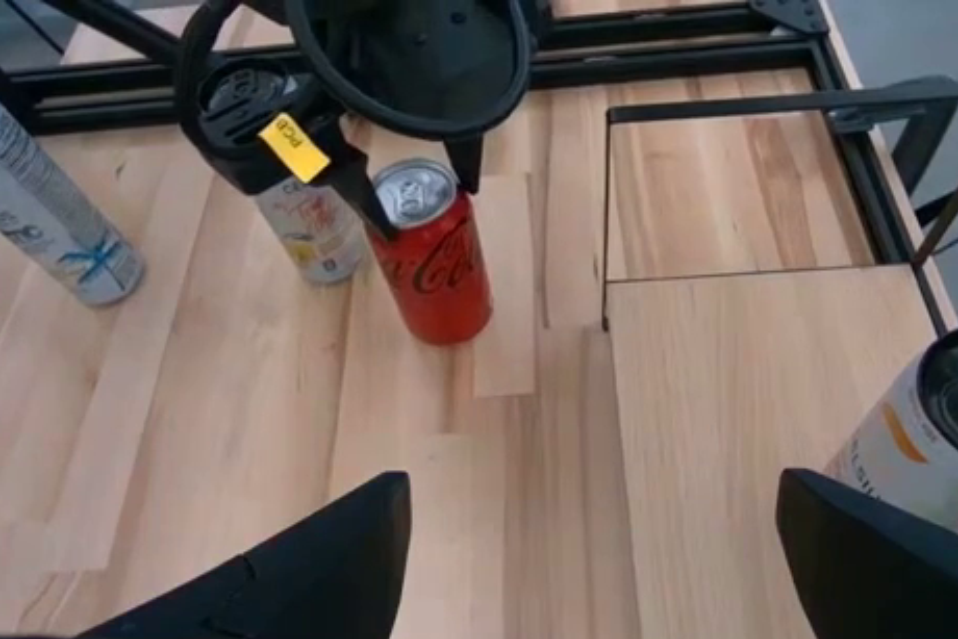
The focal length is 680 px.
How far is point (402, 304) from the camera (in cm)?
44.3
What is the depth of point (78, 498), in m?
0.443
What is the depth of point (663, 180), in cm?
54.9
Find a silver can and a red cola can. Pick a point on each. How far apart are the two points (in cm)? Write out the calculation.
Silver can: at (315, 221), depth: about 46.1 cm
Red cola can: at (430, 261), depth: about 40.0 cm
Offset in the image plane: about 9.6 cm
Depth offset = 46.1 - 40.0 = 6.1 cm
Distance = sqrt(offset in the image plane^2 + depth offset^2) = sqrt(9.6^2 + 6.1^2) = 11.4 cm
